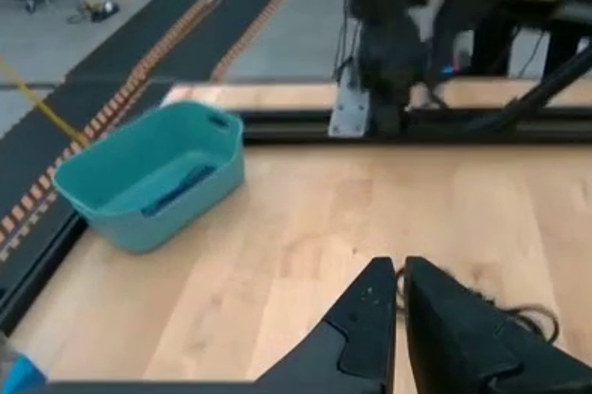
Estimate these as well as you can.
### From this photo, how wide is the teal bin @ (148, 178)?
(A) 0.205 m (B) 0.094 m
A

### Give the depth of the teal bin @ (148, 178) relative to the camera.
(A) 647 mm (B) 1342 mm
A

